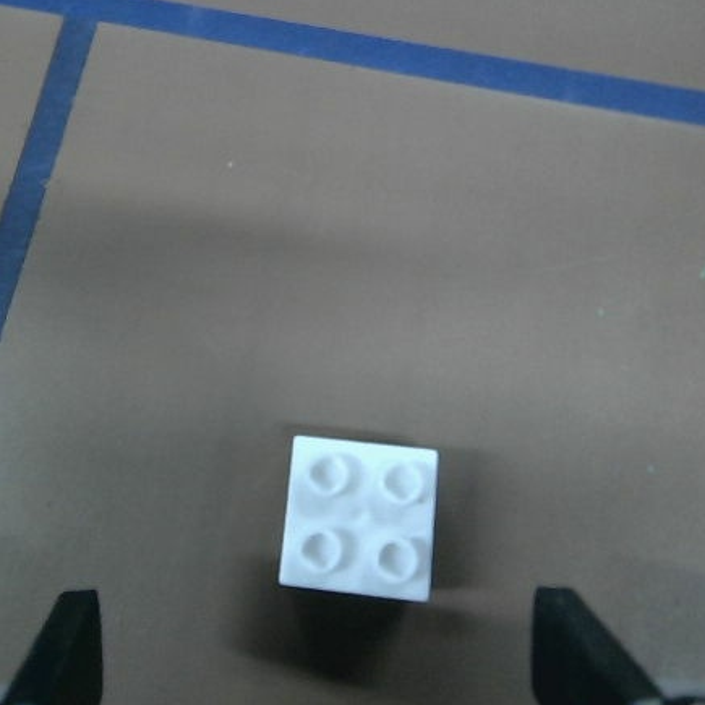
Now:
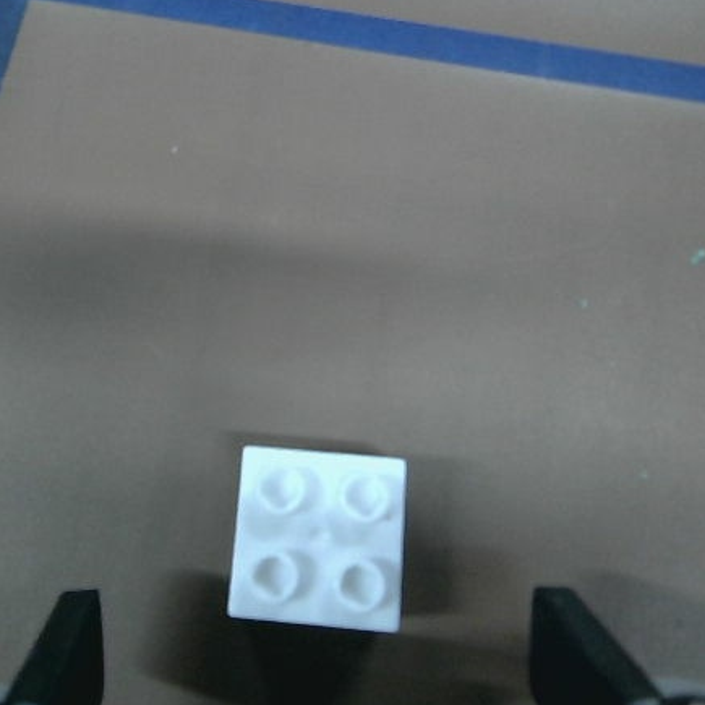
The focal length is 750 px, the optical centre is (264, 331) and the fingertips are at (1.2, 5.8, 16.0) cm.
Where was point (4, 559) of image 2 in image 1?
[76, 531]
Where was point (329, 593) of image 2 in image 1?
[368, 566]
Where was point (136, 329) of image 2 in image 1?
[197, 326]
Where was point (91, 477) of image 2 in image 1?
[155, 459]
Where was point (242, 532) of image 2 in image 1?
[292, 511]
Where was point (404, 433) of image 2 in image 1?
[435, 426]
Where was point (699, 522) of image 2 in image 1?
[699, 512]
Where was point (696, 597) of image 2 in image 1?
[693, 578]
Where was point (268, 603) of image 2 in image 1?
[314, 574]
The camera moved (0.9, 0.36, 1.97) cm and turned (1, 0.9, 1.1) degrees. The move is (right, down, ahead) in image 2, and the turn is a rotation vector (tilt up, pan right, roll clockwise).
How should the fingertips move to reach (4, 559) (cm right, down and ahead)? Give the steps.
Match in image 1: (76, 531)
Lens distortion: small
Without the rotation = (76, 531) rotated by (-1, -0.9, -1.1) degrees = (67, 550)
Disparity in x = 67 − 4 = 63 px
Pixels from centre = 67 − 264 = -197 px
Depth = (focal length × move right − pixels from centre × move ahead) / disparity = (750 × 0.9 − (-197) × 1.97) / 63 = (675 − (-388.09)) / 63 = 1063.09 / 63 = 16.9 cm
Right of the camera = (x − centre x) × depth / focal length = (4 − 264) × 16.9 / 750 = -5.9 cm
Down from the camera = (y − centre y) × depth / focal length = (559 − 331) × 16.9 / 750 = 5.1 cm
Offset = (right, down, depth) − fingertips = (-5.9, 5.1, 16.9) − (1.2, 5.8, 16.0) = (-7.1, -0.7, 0.9) cm
If I closed now, would that point be between the fingertips? no
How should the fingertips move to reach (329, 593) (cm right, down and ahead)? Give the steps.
Match in image 1: (368, 566)
Lens distortion: small
Without the rotation = (368, 566) rotated by (-1, -0.9, -1.1) degrees = (361, 578)
Disparity in x = 361 − 329 = 32 px
Pixels from centre = 361 − 264 = 97 px
Depth = (focal length × move right − pixels from centre × move ahead) / disparity = (750 × 0.9 − 97 × 1.97) / 32 = (675 − 191.09) / 32 = 483.91 / 32 = 15.1 cm
Right of the camera = (x − centre x) × depth / focal length = (329 − 264) × 15.1 / 750 = 1.3 cm
Down from the camera = (y − centre y) × depth / focal length = (593 − 331) × 15.1 / 750 = 5.3 cm
Offset = (right, down, depth) − fingertips = (1.3, 5.3, 15.1) − (1.2, 5.8, 16.0) = (0.1, -0.5, -0.9) cm
If I closed now, would that point be between the fingertips? yes
